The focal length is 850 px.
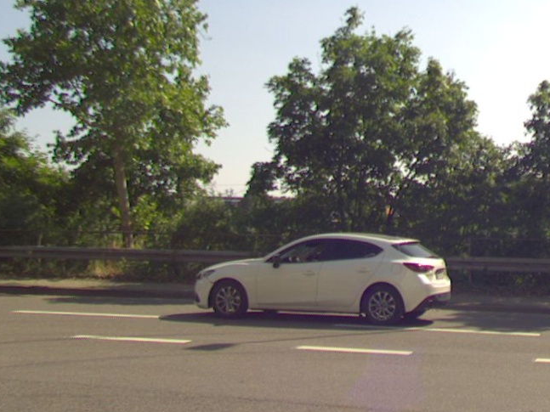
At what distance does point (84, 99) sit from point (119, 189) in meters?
2.56

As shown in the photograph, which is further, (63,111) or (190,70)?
(63,111)

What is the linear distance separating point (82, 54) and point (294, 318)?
11553 millimetres

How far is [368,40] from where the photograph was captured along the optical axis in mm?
21870

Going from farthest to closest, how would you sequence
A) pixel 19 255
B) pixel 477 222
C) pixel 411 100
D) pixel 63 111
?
pixel 63 111 > pixel 19 255 > pixel 411 100 > pixel 477 222

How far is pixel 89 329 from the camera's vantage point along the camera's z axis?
12909mm

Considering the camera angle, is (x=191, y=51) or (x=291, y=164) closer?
(x=291, y=164)

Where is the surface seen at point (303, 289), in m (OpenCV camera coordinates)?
(0.49, 1.31, 13.86)

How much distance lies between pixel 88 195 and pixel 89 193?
1.60 m

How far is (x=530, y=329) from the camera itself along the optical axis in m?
12.9

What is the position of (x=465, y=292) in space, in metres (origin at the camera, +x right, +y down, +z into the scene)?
(2.87, 1.28, 12.58)

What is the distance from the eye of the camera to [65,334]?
40.2 ft

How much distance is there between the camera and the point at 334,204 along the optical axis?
22.6m

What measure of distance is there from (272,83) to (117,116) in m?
4.11

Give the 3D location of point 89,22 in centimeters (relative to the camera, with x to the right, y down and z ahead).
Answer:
(-494, -489, 2431)

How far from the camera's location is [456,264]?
12.8m

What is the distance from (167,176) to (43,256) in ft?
20.5

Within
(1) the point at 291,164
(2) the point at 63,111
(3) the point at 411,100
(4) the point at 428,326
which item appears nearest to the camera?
(4) the point at 428,326

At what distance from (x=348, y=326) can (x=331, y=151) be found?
806cm

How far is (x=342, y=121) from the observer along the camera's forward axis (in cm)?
2171

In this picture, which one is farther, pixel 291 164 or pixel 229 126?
pixel 229 126

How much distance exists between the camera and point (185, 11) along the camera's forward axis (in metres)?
25.2

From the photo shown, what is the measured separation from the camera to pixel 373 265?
1341 cm
